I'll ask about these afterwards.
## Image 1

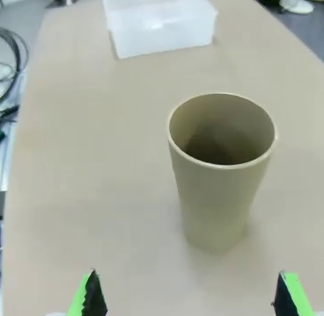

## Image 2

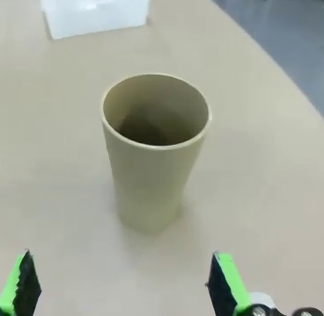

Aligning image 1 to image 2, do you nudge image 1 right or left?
left
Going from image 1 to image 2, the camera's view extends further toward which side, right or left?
right
